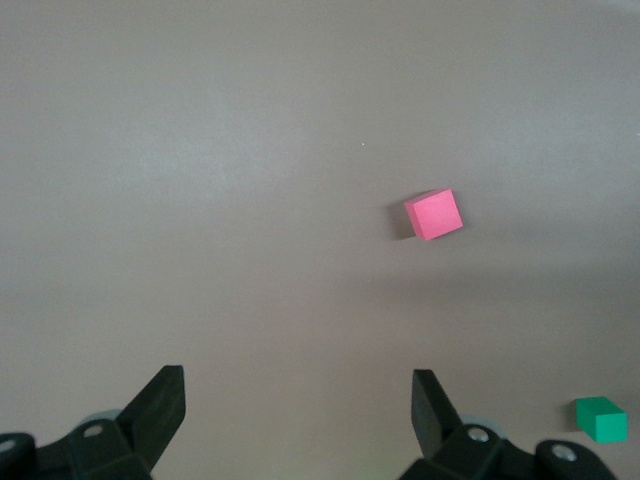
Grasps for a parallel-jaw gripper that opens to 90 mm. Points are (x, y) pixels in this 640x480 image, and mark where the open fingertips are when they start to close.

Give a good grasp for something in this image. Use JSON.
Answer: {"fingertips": [[423, 185], [438, 240]]}

